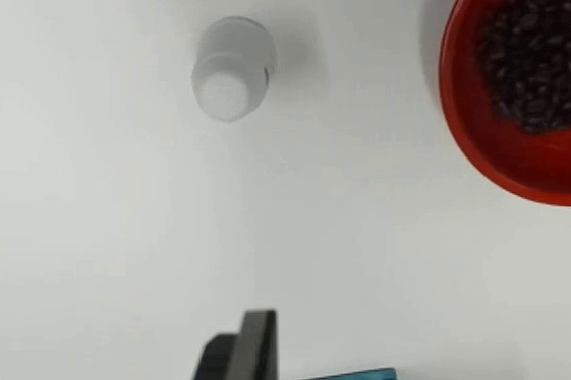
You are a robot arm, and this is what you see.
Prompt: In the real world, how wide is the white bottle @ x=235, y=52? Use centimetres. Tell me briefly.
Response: Roughly 3.7 centimeters.

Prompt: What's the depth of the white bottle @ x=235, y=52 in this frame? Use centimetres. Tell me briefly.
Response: 37.6 centimeters.

